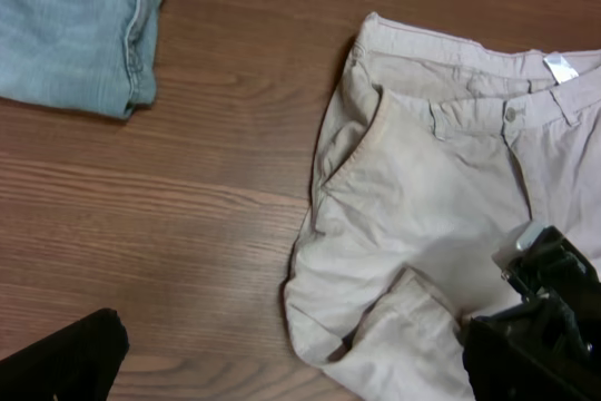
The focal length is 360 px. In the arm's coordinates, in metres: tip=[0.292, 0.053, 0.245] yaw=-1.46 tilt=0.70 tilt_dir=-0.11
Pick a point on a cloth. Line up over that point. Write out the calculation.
Cloth: at (468, 148)
Where the gripper would land: (244, 297)
Gap right in the image ≈ 0.241 m
Gap up in the image ≈ 0.160 m
Image right, in the arm's axes = (cos(yaw), sin(yaw)) = (cos(-1.46), sin(-1.46)) = (0.111, -0.994)
Image up, in the arm's axes = (-sin(yaw), cos(yaw)) = (0.994, 0.111)
Move = gap right × image right + gap up × image up = 0.241 × (0.111, -0.994) + 0.160 × (0.994, 0.111) = (0.186, -0.222) m
New position = tip + move = (0.292, 0.053) + (0.186, -0.222) = (0.478, -0.169) m
Length of the move = √(0.186² + (-0.222)²) = 0.290 m
Lined up already (within 0.02 m)? 0.290 ≥ 0.02, so no
